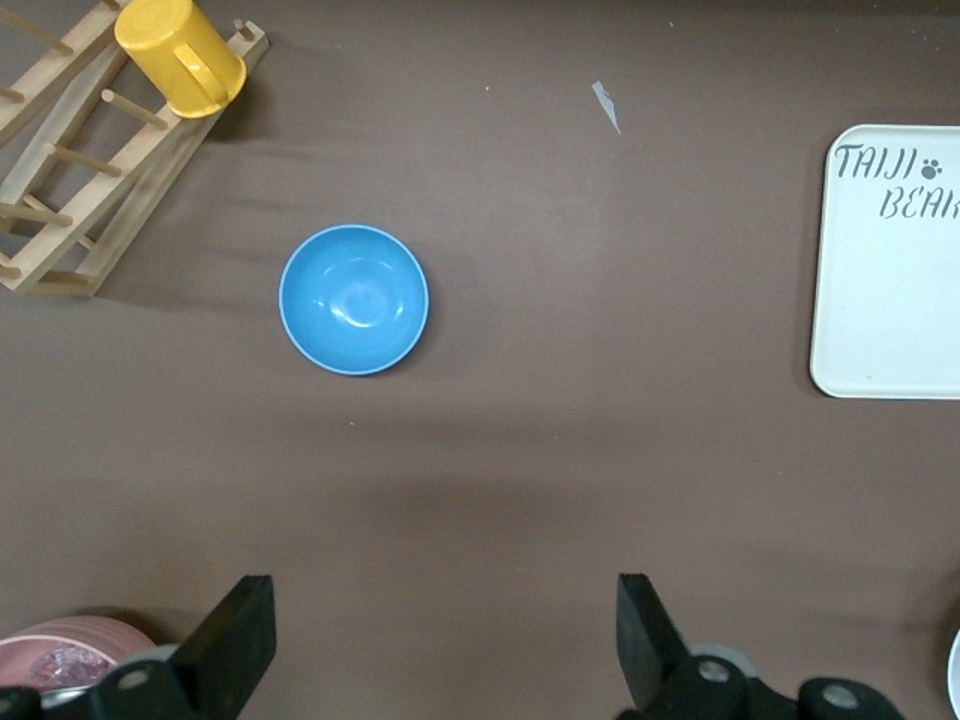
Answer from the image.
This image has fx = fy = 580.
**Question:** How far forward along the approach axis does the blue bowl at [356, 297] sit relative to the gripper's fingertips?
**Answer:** about 40.5cm

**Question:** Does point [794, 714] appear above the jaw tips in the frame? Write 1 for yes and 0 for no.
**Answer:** 0

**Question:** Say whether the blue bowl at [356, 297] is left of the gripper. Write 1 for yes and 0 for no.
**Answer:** 1

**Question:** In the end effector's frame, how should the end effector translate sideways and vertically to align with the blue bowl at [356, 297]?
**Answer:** left: 11.4cm / up: 9.4cm

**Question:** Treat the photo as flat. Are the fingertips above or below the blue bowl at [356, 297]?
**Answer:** below

